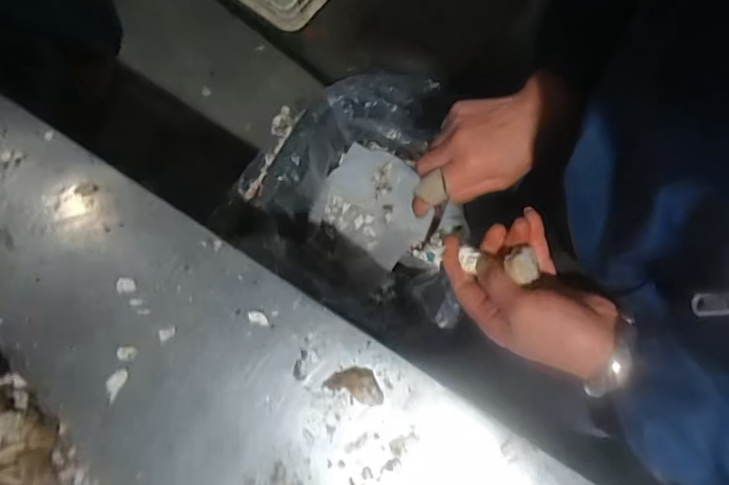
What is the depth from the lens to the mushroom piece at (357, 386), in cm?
58.7
